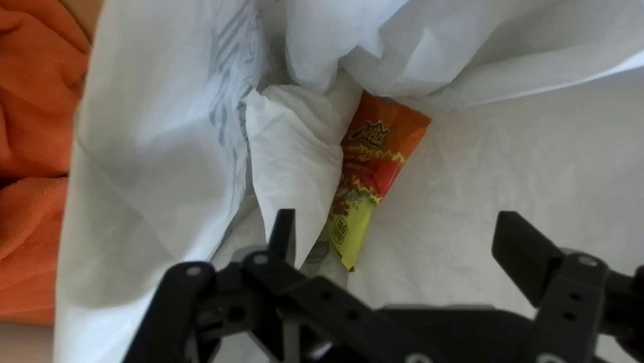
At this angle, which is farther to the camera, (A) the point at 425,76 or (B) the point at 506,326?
(A) the point at 425,76

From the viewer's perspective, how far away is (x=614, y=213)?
0.168m

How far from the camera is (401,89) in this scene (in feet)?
0.718

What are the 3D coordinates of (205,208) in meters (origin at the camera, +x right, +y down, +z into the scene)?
(-0.052, 0.011, 0.160)

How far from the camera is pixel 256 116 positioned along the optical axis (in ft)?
0.707

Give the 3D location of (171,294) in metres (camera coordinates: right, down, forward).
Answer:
(-0.040, 0.029, 0.097)

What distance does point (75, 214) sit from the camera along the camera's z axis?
0.102 meters

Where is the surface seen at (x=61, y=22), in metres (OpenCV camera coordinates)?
(-0.234, -0.143, 0.329)

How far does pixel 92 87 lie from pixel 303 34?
97 mm

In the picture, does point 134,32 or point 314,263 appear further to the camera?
point 314,263

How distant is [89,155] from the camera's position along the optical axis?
0.102 metres

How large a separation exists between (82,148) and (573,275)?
0.142 m

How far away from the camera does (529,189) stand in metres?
0.215

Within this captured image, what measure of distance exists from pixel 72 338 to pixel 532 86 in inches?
7.09

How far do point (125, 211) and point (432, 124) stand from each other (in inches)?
9.28

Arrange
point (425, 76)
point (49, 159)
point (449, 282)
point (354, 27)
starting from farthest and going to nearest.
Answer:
1. point (49, 159)
2. point (449, 282)
3. point (425, 76)
4. point (354, 27)

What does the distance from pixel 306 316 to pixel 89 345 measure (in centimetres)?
7.7

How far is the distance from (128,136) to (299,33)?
0.295 feet

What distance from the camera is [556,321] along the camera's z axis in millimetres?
81

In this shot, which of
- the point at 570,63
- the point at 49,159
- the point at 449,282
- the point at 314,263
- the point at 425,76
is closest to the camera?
the point at 570,63

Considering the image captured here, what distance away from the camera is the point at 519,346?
0.256 ft

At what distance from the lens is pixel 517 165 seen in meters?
0.227
